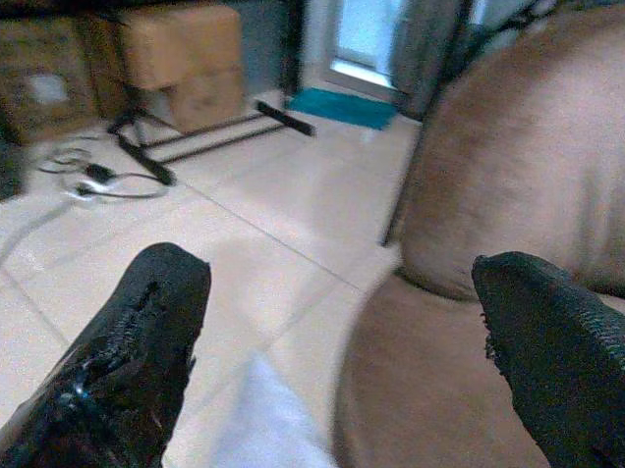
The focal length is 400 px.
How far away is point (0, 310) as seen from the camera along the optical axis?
87.6cm

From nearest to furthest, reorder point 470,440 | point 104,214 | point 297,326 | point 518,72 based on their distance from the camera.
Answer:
point 470,440, point 518,72, point 297,326, point 104,214

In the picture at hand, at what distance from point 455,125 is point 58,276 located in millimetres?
964

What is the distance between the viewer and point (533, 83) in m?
0.41

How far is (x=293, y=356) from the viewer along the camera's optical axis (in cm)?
83.7

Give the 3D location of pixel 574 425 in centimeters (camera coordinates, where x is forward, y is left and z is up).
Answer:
(6.5, -4.3, -3.1)

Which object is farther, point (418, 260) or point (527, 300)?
point (418, 260)

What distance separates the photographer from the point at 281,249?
3.572ft

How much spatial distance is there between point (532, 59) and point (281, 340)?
0.68 m

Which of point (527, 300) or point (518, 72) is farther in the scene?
point (518, 72)

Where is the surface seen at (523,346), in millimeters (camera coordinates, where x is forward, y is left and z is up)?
(80, -43, -23)

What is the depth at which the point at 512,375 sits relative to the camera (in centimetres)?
8.2

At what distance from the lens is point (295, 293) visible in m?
0.97

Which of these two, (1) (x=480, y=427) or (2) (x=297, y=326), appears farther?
(2) (x=297, y=326)

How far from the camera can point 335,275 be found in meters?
1.03

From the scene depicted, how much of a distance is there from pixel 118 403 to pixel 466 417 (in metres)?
0.37

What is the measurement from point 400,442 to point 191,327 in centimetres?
33.4

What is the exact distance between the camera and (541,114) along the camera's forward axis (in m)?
0.40

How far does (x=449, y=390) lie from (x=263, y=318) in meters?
0.58

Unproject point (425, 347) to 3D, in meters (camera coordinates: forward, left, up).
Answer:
(0.428, -0.122, -0.123)

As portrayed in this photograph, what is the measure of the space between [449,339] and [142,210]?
1009mm

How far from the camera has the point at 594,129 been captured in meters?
0.42

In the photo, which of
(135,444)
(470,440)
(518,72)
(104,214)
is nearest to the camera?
(135,444)
